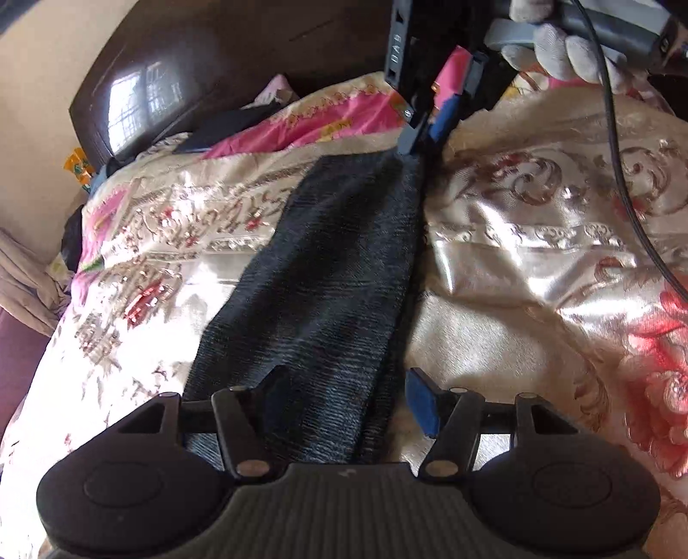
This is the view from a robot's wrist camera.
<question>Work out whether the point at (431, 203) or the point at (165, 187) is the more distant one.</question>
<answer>point at (165, 187)</answer>
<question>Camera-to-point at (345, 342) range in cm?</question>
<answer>16.2</answer>
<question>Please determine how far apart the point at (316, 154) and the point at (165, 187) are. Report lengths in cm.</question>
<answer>29.9</answer>
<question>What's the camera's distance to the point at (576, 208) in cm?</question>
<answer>14.9</answer>
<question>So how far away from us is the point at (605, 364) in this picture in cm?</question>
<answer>11.3</answer>
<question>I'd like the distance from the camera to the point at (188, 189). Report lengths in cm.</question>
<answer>44.2</answer>
